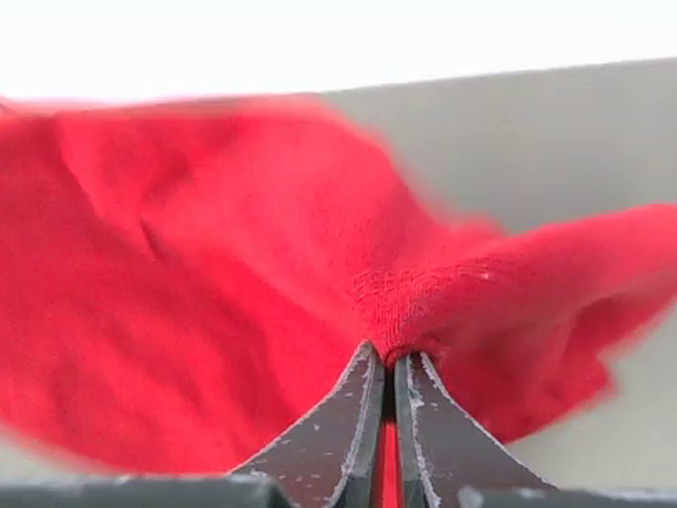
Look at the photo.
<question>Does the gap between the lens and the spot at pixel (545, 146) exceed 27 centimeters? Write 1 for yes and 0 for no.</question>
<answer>1</answer>
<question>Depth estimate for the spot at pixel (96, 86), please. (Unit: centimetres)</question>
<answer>around 81.1 centimeters</answer>
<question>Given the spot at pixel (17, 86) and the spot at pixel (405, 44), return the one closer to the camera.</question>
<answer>the spot at pixel (405, 44)</answer>
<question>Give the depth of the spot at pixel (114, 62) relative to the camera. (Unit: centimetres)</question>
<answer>around 75.3 centimeters</answer>
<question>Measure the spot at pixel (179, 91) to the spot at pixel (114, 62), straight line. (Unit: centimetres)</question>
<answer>around 7.4 centimeters</answer>
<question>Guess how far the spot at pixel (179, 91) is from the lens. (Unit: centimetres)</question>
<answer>around 78.6 centimeters</answer>
